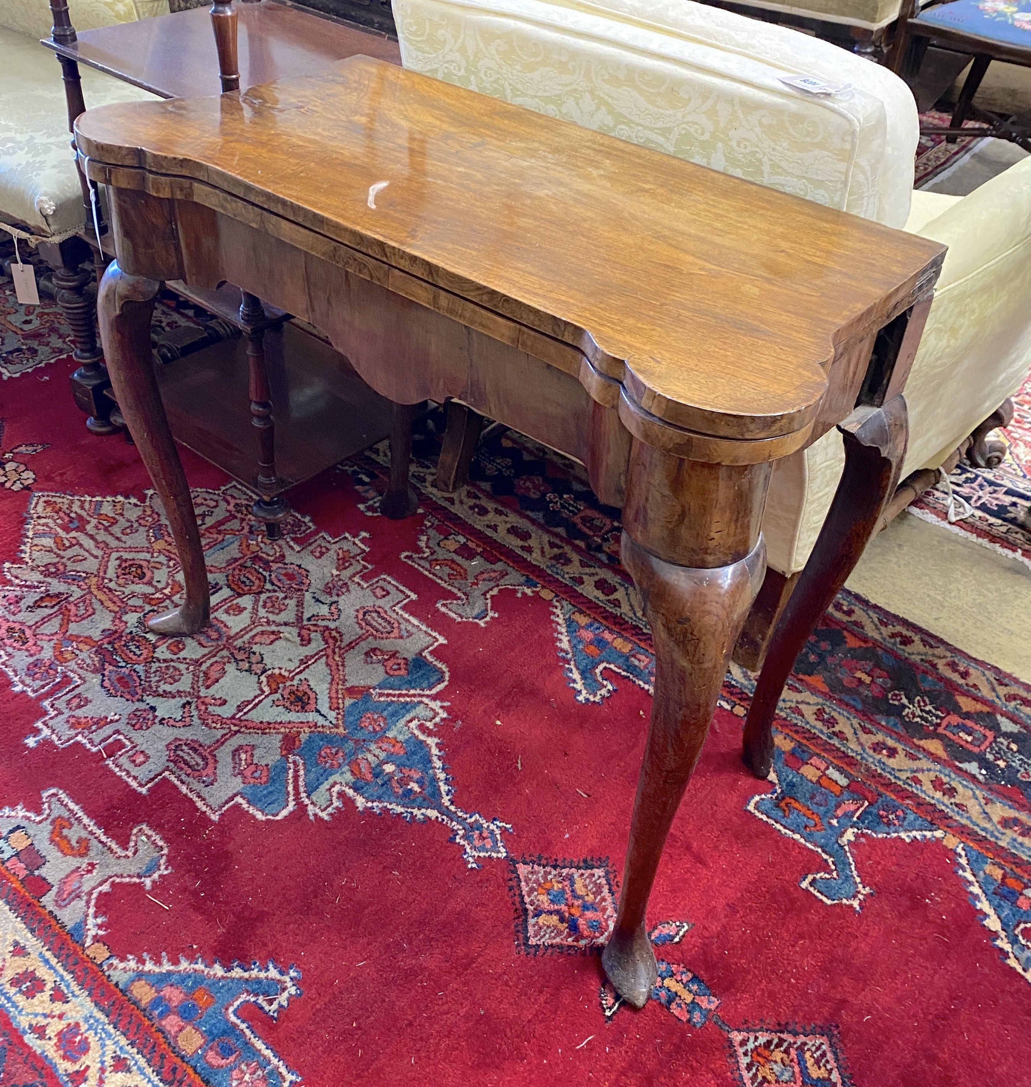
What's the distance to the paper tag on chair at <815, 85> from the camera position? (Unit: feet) Approximately 5.3 ft.
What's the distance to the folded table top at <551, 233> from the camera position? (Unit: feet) Approximately 4.9 ft.
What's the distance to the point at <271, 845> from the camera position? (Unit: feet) Approximately 6.2 ft.
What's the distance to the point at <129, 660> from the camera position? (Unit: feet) Approximately 7.0 ft.
